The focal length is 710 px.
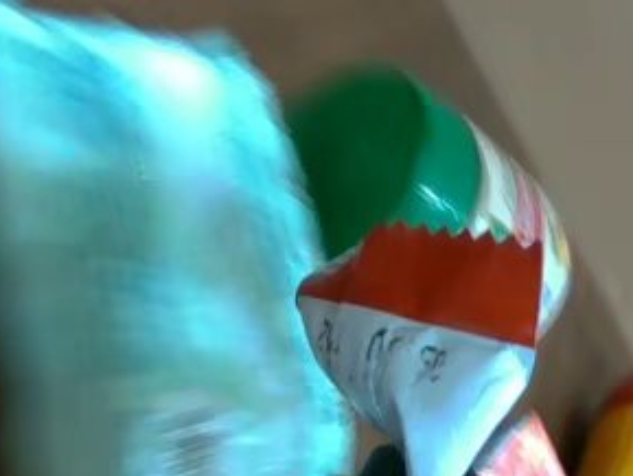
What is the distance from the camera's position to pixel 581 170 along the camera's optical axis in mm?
388

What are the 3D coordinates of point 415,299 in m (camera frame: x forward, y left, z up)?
(0.085, -0.012, -0.007)

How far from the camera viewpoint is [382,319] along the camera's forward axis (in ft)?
0.28

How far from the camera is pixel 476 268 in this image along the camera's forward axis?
0.09 metres

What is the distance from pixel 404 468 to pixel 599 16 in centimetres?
34.0

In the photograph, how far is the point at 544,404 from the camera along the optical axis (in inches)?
12.49

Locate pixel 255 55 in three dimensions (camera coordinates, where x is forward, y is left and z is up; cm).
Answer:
(25.0, 2.0, 6.3)

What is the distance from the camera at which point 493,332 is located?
8.1cm

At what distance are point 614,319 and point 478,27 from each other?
0.621 feet

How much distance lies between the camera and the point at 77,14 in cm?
19.6

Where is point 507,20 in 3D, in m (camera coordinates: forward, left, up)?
(0.386, -0.108, 0.122)

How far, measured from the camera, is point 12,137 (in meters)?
0.14

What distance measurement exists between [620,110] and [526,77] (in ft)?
0.18

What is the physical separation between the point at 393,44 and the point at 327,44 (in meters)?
0.06

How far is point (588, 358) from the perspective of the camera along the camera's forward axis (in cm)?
36.5

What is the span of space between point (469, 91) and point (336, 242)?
0.23 meters

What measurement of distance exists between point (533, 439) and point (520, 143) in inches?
8.13

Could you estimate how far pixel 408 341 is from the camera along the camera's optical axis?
82mm
